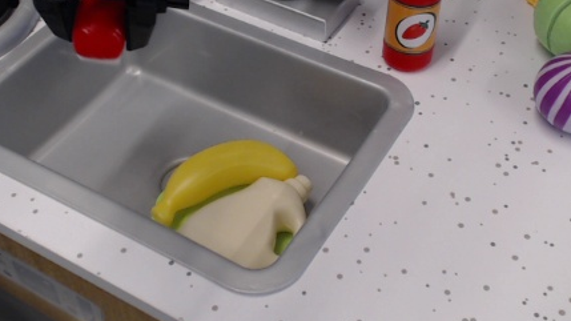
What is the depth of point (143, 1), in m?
0.432
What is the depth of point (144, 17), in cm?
44.2
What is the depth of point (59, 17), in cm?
45.4
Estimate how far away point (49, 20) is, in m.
0.452
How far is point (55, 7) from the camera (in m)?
0.440
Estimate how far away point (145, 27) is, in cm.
45.0
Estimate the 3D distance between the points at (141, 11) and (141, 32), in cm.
2.3
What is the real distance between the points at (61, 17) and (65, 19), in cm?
1.2
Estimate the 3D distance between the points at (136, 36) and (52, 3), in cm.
5.0
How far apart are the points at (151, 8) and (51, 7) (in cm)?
5.5
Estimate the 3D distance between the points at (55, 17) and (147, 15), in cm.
5.4
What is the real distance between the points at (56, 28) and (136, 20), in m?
0.051
